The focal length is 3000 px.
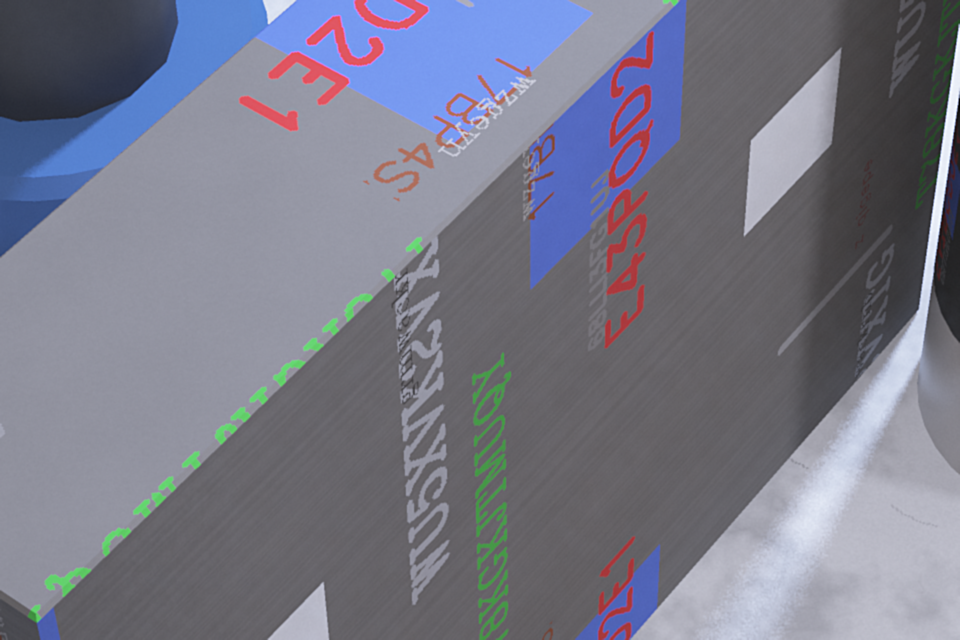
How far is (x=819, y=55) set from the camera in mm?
593

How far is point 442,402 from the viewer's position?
523 millimetres

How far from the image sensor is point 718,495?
666mm

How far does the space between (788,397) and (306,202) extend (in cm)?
20.8

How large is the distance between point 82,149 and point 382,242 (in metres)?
0.242

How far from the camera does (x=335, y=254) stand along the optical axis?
0.487 metres

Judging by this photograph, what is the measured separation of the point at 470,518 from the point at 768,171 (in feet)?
0.325

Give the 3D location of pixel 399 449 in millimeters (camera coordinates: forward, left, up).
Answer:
(517, 14, -22)

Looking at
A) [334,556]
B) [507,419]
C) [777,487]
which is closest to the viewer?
[334,556]

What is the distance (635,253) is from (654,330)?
3.0 cm

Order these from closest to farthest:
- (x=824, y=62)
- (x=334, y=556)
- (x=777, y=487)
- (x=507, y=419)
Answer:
1. (x=334, y=556)
2. (x=507, y=419)
3. (x=824, y=62)
4. (x=777, y=487)

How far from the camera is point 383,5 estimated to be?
526 mm

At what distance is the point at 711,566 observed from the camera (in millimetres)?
676

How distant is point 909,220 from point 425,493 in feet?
0.636

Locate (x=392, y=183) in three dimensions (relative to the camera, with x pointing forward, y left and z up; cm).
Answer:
(49.8, 1.4, 2.3)

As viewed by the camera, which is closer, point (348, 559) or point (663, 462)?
point (348, 559)

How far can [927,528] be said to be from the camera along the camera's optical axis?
0.682 metres

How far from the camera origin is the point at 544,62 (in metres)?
0.516

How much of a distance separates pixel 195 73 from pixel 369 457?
0.801 feet

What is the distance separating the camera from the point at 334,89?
1.681ft

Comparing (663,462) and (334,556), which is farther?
(663,462)

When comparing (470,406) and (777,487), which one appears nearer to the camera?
(470,406)

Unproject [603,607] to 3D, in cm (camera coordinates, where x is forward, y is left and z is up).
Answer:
(63.8, -2.6, -6.1)
